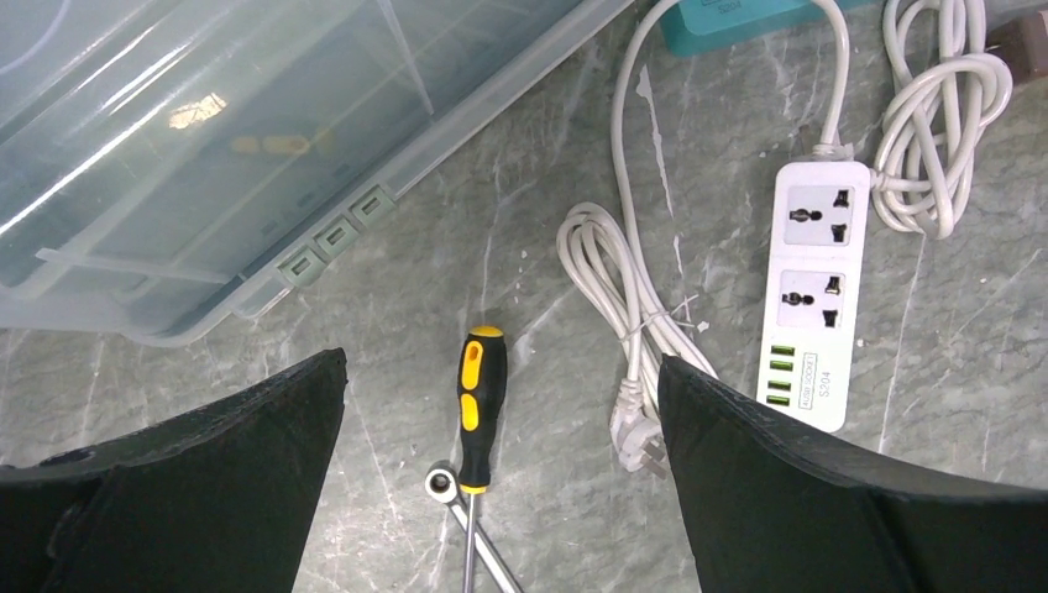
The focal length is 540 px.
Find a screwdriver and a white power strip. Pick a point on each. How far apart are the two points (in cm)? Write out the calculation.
Screwdriver: pixel (482, 365), depth ≈ 31.8 cm
White power strip: pixel (819, 188), depth ≈ 30.3 cm
Offset in the image plane ≈ 21.9 cm
Depth offset = 31.8 - 30.3 = 1.5 cm
Straight-line distance = sqrt(offset in the image plane^2 + depth offset^2) = sqrt(21.9^2 + 1.5^2) = 22.0 cm
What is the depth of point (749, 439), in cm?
8.9
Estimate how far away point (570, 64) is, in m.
0.35
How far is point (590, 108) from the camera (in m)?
0.35
